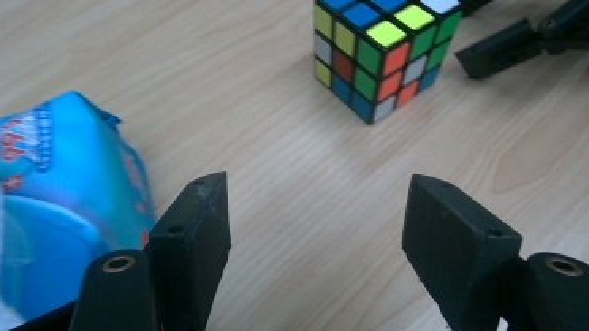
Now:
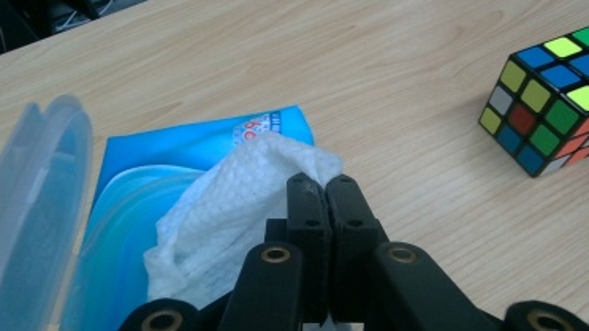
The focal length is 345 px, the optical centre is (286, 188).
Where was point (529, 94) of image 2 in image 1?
[339, 38]
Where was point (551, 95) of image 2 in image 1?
[355, 36]
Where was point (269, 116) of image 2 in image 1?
[34, 109]
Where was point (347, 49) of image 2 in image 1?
[180, 20]
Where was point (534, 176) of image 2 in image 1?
[370, 123]
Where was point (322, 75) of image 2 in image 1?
[153, 52]
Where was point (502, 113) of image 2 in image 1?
[328, 62]
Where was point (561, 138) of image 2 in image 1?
[375, 80]
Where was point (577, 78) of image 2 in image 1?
[376, 14]
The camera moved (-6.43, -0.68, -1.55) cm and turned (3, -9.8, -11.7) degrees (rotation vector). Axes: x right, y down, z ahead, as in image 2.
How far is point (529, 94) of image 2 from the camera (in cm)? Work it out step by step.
In image 1: (339, 38)
Lens distortion: small
With the camera's turn undone = (339, 38) rotated by (-3, 9.8, 11.7) degrees = (428, 72)
Parallax in x = 428 - 529 = -101 px
Pixels from centre = 428 - 286 = 142 px
Depth = (focal length * move right - pixels from centre * move ahead) / parallax = (345 * (-6.43) - 142 * (-1.55)) / (-101) = (-2218.35 - (-220.1)) / (-101) = -1998.25 / (-101) = 19.8 cm
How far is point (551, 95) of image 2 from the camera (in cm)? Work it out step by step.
In image 1: (355, 36)
Lens distortion: small
With the camera's turn undone = (355, 36) rotated by (-3, 9.8, 11.7) degrees = (446, 73)
Parallax in x = 446 - 551 = -105 px
Pixels from centre = 446 - 286 = 160 px
Depth = (focal length * move right - pixels from centre * move ahead) / parallax = (345 * (-6.43) - 160 * (-1.55)) / (-105) = (-2218.35 - (-248)) / (-105) = -1970.35 / (-105) = 18.8 cm
